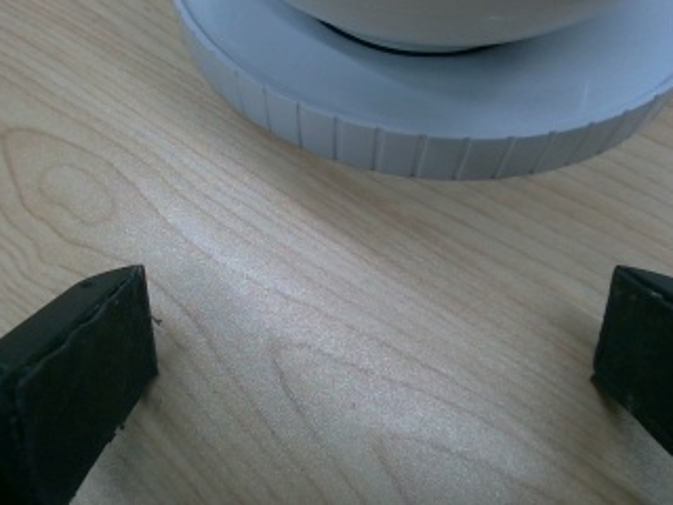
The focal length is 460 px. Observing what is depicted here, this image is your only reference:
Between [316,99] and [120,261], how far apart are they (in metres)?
0.060

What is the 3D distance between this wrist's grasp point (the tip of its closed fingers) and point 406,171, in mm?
30

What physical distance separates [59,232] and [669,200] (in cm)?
15.0

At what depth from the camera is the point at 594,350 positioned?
9.6cm

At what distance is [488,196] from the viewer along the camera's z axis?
114mm

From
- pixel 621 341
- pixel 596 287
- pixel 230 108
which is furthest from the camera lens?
pixel 230 108

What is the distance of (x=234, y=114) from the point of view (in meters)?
0.126

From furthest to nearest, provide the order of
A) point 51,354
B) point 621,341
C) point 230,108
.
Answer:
point 230,108 > point 621,341 > point 51,354

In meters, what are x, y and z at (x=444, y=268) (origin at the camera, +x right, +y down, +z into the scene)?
(0.025, 0.004, 0.105)

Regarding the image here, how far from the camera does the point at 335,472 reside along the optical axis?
0.085m

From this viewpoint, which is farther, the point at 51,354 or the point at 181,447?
the point at 181,447

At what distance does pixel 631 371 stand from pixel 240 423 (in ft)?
0.233

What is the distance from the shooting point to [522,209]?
11.2cm

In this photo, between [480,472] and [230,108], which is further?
[230,108]

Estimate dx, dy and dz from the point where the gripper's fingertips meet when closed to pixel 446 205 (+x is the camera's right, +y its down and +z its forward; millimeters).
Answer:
(19, -20, 0)

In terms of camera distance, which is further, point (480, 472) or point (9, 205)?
point (9, 205)

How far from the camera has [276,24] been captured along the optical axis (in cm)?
12.3

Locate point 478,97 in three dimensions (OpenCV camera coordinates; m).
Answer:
(0.034, -0.038, 0.111)

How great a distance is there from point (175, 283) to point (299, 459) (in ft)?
0.154

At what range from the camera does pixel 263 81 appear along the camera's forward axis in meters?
0.113

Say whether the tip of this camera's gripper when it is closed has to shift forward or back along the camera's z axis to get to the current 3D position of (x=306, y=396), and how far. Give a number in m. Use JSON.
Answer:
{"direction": "back", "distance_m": 0.021}

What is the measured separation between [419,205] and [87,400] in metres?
0.081

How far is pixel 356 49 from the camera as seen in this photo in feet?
0.388

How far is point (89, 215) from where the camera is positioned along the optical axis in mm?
111

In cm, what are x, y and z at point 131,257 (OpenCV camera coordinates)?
(-4.8, 0.1, 10.6)

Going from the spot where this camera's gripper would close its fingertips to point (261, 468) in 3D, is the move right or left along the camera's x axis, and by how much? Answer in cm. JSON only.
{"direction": "left", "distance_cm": 2.2}

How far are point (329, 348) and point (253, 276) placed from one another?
0.94 inches
